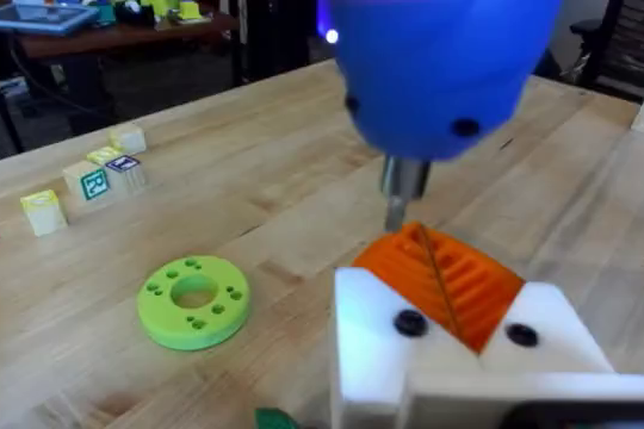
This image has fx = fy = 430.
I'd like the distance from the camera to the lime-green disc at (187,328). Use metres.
It's about 0.334 metres away.

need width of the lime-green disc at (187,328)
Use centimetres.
That'd be about 8.9 centimetres.

